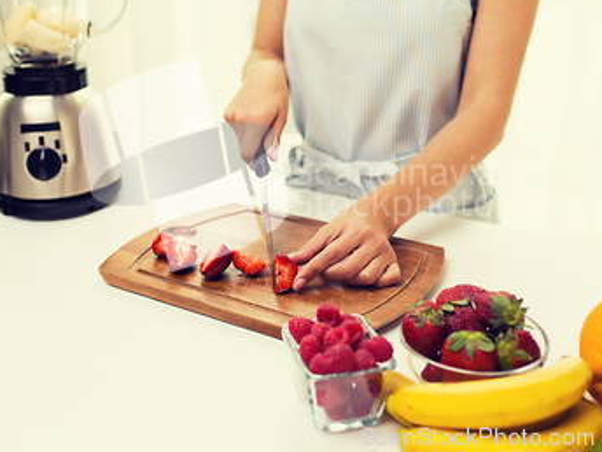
> The banana at pixel (494, 398) is how far from the camera in centimetres? No need to be exact.
72
> The bowl of strawberry at pixel (471, 337) is how far from the camera in centimetres? No need to be exact.
76
> The spot at pixel (384, 13) is how far from the camera in centimetres? No need to be exact.
134
> The blender is how far from the camera in centimetres? No need to be exact.
120
> The kitchen knife is how far from the camera in centimetres? No need to be exact.
118
> The spot at pixel (256, 120) is how far from the camera in centimetres? No need to be exact.
119
> Length of the straight line joining the blender at pixel (46, 67) and the banana at pixel (494, 398) in centimetres? No need to be exact.
74
